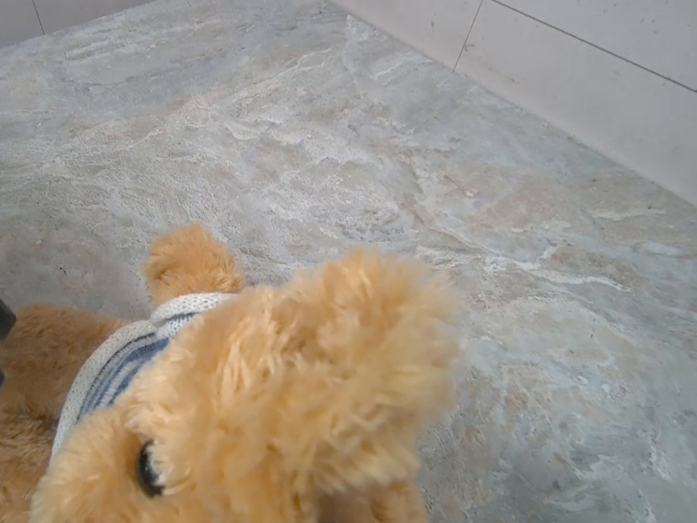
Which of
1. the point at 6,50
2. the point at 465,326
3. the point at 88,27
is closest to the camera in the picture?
the point at 465,326

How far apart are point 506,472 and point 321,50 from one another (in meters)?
0.50

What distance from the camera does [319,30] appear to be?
2.031 ft

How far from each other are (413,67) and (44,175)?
18.07 inches

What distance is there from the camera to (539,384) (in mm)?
345

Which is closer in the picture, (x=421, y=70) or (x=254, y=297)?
(x=254, y=297)

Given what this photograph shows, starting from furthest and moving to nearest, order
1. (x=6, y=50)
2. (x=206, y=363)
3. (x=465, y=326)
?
(x=6, y=50) → (x=465, y=326) → (x=206, y=363)

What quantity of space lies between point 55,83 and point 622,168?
63.1 cm

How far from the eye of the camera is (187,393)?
0.295ft

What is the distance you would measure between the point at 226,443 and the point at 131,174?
1.231 ft

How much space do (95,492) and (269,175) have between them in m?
0.36

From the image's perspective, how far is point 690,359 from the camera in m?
0.39

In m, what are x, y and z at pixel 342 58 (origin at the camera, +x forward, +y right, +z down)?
(0.580, -0.014, -0.244)

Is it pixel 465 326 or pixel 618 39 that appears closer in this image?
pixel 465 326

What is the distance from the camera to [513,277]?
0.41 metres

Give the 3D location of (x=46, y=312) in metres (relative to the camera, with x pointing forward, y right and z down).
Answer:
(0.242, -0.192, 0.030)

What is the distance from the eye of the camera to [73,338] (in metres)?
0.23

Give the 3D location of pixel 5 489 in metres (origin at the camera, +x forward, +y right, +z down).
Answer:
(0.171, -0.161, 0.101)

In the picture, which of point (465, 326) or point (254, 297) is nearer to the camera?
point (254, 297)

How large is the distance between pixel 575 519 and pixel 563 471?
2.7cm

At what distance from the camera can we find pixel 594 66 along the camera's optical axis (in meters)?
0.54

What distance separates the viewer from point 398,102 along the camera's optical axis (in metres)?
0.54

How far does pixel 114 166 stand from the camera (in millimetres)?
388
